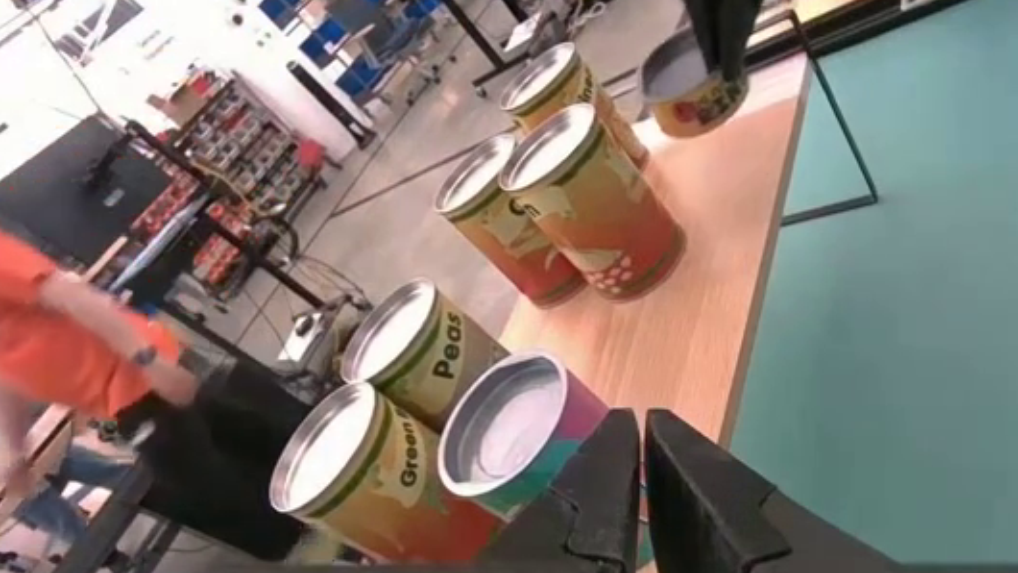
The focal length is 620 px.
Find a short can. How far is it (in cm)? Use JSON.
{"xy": [529, 414], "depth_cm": 24.3}
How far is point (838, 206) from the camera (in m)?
0.533
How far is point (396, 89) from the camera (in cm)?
542.3
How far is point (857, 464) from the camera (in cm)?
38.5
